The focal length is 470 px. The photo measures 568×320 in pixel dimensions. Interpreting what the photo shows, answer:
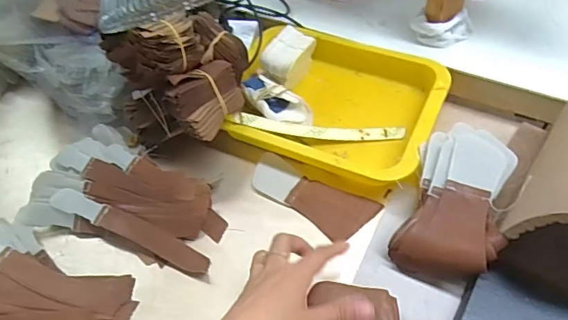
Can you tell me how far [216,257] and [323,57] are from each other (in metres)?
0.303

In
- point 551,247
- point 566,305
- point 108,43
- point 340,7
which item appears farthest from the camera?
point 340,7

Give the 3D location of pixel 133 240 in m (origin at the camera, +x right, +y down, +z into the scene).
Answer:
(-0.160, 0.085, 0.500)

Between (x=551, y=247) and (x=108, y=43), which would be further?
(x=108, y=43)

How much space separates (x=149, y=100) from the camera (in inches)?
21.33

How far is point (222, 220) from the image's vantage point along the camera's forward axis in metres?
0.512

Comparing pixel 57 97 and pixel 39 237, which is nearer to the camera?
pixel 39 237

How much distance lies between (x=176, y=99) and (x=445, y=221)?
0.947 feet

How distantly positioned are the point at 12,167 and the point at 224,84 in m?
0.294

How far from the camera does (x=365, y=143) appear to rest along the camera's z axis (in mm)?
556

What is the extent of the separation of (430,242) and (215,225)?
222 mm

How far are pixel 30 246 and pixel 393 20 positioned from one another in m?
0.526

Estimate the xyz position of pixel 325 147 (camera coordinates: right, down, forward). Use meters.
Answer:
(0.049, -0.014, 0.556)

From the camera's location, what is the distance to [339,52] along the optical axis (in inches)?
24.55

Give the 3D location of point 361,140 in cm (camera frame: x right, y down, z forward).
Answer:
(9.2, -2.3, 55.8)

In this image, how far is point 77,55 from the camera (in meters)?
0.550

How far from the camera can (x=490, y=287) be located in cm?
42.2

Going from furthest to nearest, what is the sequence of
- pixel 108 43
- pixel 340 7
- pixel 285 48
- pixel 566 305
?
1. pixel 340 7
2. pixel 285 48
3. pixel 108 43
4. pixel 566 305

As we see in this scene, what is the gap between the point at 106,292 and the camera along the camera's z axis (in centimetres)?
46.3

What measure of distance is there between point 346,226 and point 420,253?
0.084m

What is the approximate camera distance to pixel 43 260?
0.489 m

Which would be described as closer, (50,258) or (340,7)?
(50,258)

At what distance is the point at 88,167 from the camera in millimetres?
536
